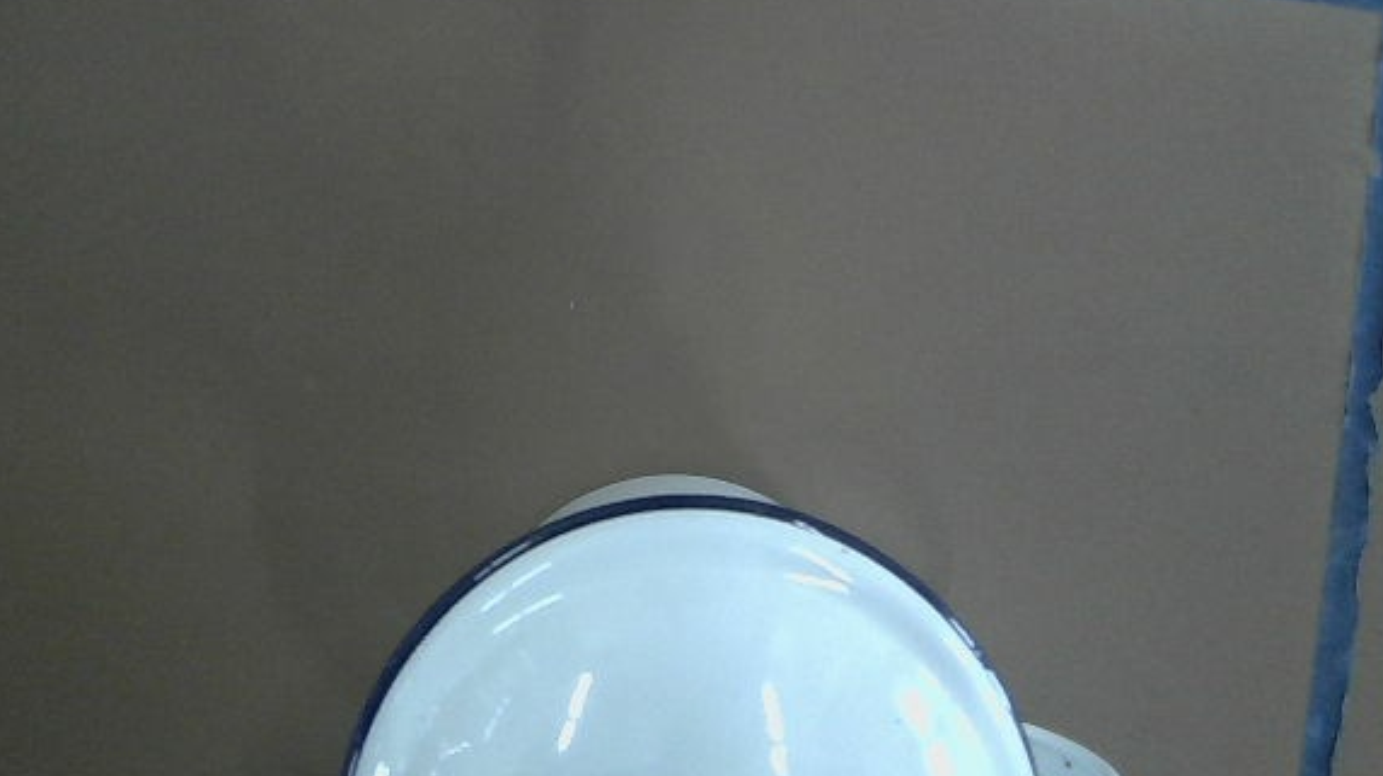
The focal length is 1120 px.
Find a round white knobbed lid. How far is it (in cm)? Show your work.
Position in the image: (651, 738)
Edges: (380, 684), (999, 684)
Size in the image = 999 - 380 = 619 px
Physical size ~ 9.8 cm
Distance from the camera = focal length * physical size / size in the image = 1120 * 9.8 / 619 = 17.7 cm
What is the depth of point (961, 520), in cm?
27.6
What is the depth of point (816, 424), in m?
0.277
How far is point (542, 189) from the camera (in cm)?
28.0
